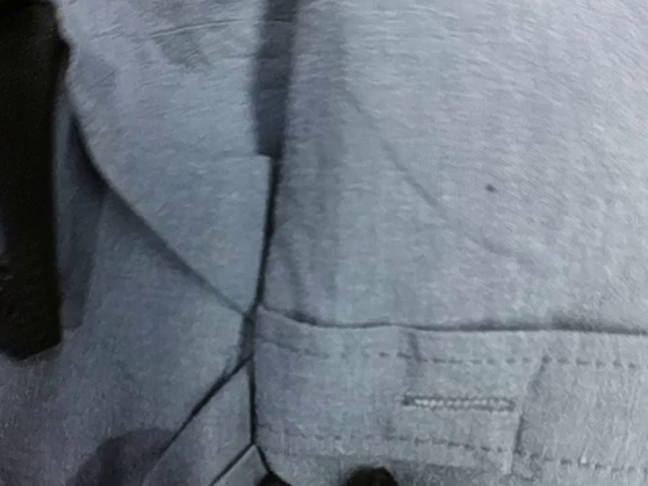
Prompt: Compute the norm of the vector from the spot at pixel (x=455, y=230) to the spot at pixel (x=103, y=310). Report lengths in inches.
Response: about 3.4 in

Prompt: The spot at pixel (x=336, y=441) is how far from the camera (inches)?
Response: about 3.6 in

Prompt: Find the distance between the spot at pixel (x=283, y=386) and the camera. Report lengths in inches.
Response: about 3.8 in

Prompt: Checking: how far is the spot at pixel (x=455, y=230) from my camera right now (inches)?
Response: about 4.1 in

Prompt: Where along the depth axis is the spot at pixel (x=499, y=106), counting from the camera (inches)?
Response: about 4.3 in

Prompt: Is the spot at pixel (x=344, y=432) less than 1.5 in out from the lens?
Response: no

